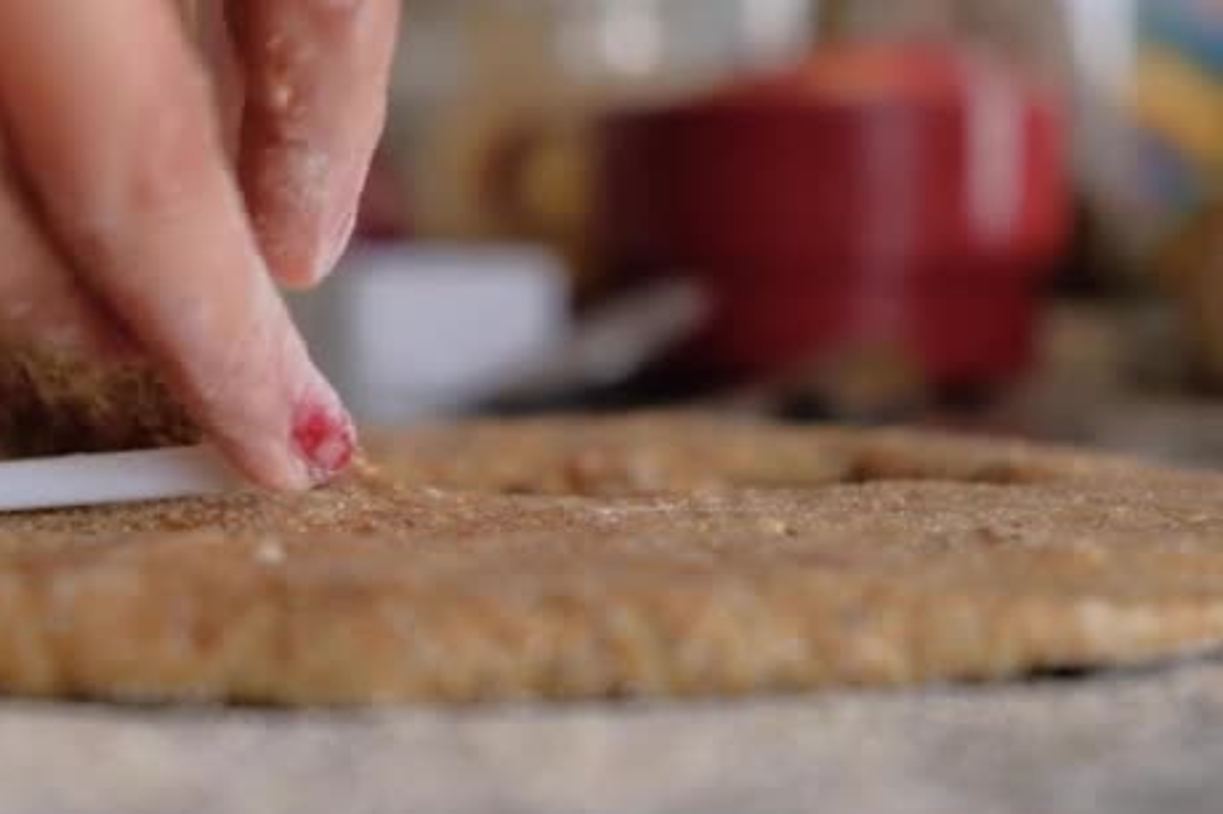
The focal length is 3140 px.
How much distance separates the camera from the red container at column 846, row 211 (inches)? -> 32.9 in
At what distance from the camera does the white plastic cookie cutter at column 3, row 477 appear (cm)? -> 35.0 cm
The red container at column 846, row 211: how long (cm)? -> 12.5 cm
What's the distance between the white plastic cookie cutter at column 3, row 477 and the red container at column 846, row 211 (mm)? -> 516 mm
